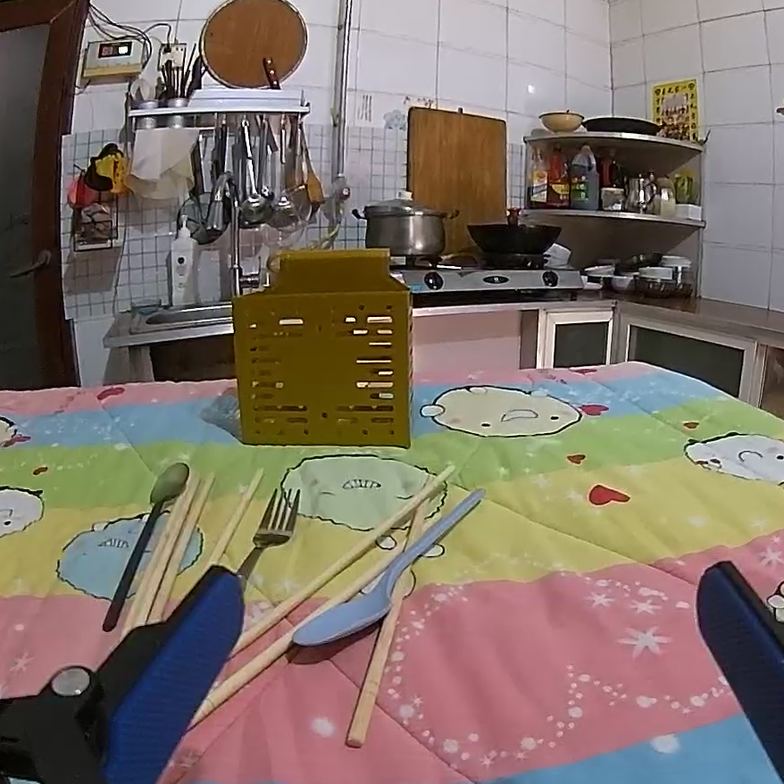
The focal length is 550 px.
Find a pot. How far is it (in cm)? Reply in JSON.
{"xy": [403, 228], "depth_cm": 155.0}
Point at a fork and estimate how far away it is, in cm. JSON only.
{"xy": [279, 521], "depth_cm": 32.9}
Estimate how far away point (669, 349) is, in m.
1.65
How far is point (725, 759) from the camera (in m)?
0.15
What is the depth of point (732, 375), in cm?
146.4
